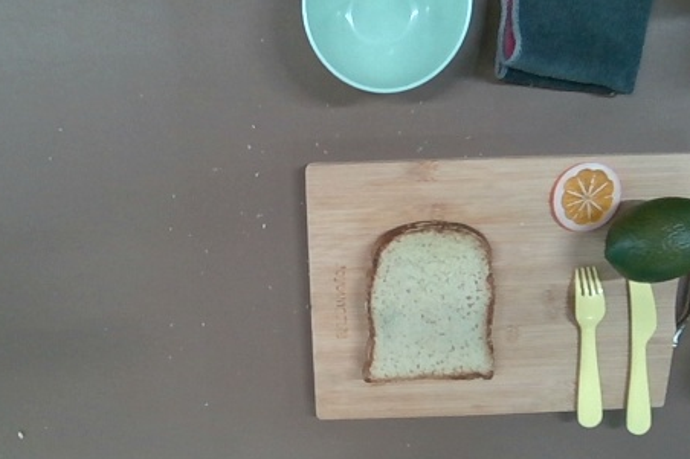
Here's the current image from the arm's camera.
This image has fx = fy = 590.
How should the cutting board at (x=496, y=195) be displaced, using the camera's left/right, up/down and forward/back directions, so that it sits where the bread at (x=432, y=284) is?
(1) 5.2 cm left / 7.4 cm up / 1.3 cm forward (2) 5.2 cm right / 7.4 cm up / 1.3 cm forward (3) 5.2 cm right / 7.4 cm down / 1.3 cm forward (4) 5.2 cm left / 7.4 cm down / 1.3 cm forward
4
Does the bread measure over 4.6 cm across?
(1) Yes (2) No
1
